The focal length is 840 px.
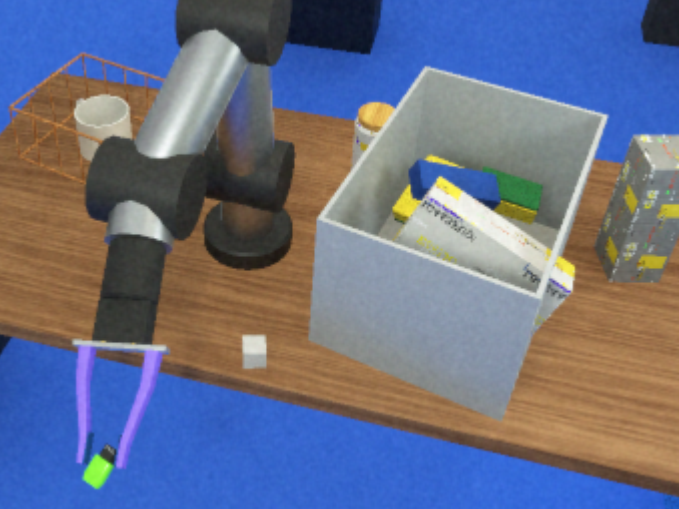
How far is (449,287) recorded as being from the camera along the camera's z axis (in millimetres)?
979

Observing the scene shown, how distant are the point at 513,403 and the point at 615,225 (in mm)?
313

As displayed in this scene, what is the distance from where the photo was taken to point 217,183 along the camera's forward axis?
1.144 metres

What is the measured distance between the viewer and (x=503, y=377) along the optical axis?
103.7 cm

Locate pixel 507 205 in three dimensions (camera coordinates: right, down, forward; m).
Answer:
(0.236, -0.072, 1.234)

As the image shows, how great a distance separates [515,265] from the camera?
40.13 inches

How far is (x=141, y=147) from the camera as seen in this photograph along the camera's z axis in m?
0.919

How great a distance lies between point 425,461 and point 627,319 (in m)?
0.824

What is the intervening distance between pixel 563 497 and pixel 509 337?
104.4 cm

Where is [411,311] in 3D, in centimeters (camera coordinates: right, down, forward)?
(8.3, 6.5, 103.1)

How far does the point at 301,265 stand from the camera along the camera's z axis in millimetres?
1249

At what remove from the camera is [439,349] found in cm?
105.3

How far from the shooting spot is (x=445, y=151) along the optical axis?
133.0 cm

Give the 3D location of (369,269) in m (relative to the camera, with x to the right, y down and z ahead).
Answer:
(0.033, 0.016, 1.015)

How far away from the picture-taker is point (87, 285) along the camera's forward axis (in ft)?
3.892

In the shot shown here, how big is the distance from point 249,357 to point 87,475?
29.3cm
